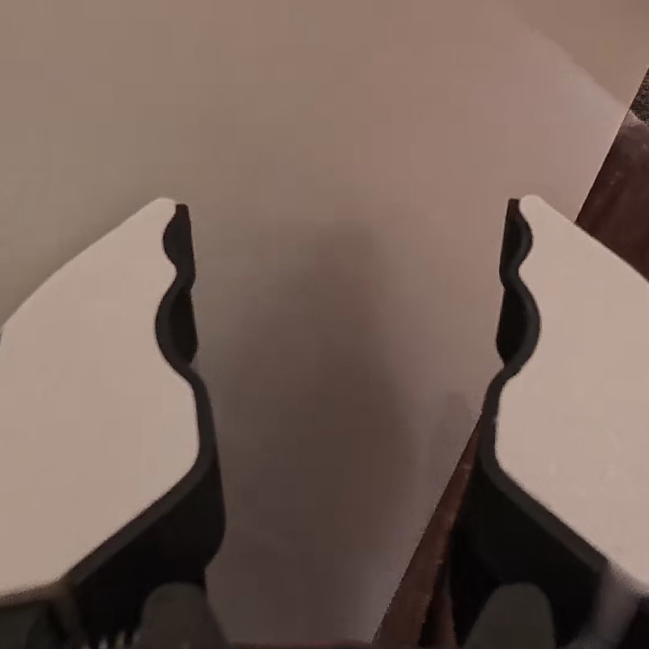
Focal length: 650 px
1. Which is the more faraway one, point [356, 2] or point [211, 499]?
Point [356, 2]
2. How much distance separates the camera from point [639, 436]?
Roughly 0.075 m
3. I want to know how far point [617, 232] is from the camera.
Roughly 0.298 m
